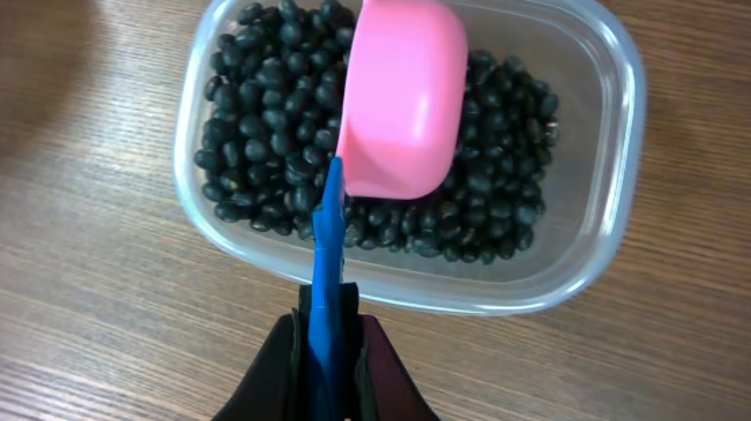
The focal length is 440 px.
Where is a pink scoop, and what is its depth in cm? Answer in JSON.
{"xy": [408, 51], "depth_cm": 13.4}
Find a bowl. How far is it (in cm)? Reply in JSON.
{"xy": [534, 20], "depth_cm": 15.6}
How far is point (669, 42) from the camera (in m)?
0.211
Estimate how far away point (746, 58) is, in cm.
20.6
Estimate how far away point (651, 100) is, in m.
0.210
